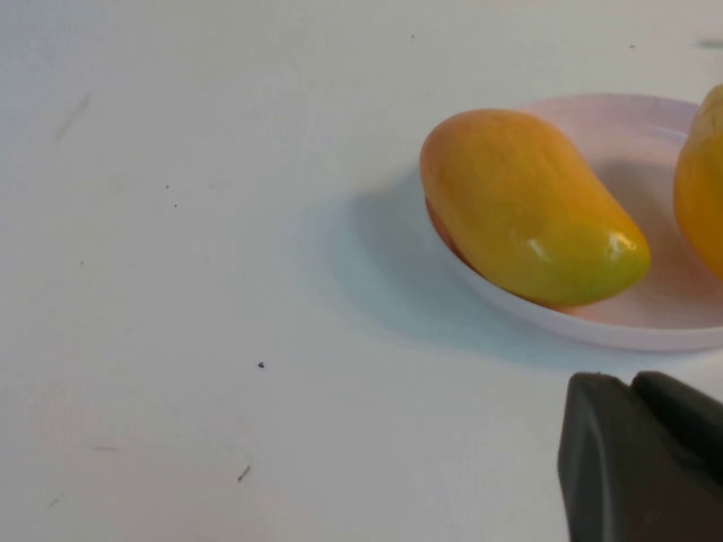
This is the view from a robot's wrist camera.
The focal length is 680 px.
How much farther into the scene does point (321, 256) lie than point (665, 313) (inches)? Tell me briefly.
1.9 in more distance.

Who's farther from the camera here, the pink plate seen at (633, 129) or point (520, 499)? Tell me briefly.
The pink plate seen at (633, 129) sits farther back.

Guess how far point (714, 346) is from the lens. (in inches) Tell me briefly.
About 10.6 in.

